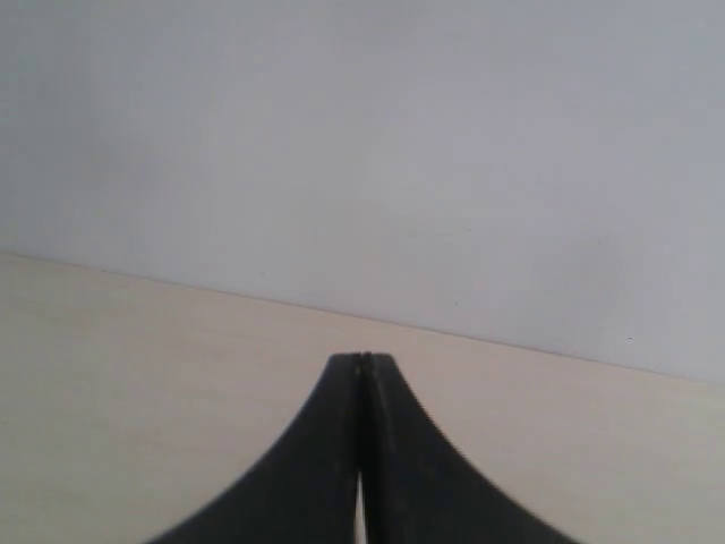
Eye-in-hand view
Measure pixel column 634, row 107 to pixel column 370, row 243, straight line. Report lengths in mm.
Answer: 319
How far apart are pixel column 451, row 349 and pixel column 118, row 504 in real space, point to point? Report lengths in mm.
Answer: 421
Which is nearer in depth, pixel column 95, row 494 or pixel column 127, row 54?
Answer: pixel column 95, row 494
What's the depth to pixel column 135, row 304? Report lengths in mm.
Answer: 630
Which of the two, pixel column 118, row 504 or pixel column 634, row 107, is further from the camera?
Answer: pixel column 634, row 107
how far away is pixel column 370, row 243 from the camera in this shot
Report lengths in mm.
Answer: 671
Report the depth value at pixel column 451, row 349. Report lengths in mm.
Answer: 690
